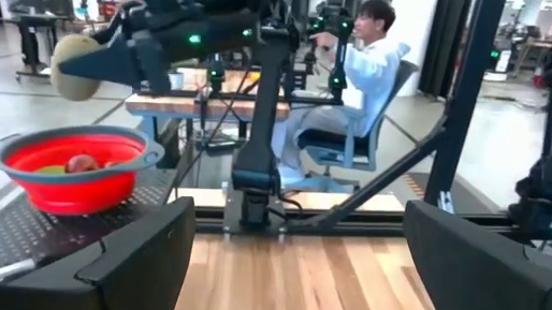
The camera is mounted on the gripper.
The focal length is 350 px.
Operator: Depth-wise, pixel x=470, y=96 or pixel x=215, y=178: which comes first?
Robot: pixel x=470, y=96
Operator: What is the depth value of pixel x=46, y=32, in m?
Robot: 5.24
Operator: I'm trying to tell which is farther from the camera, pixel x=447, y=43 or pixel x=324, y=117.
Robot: pixel x=447, y=43
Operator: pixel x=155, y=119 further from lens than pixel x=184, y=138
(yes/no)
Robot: no
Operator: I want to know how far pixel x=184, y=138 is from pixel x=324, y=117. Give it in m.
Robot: 1.19
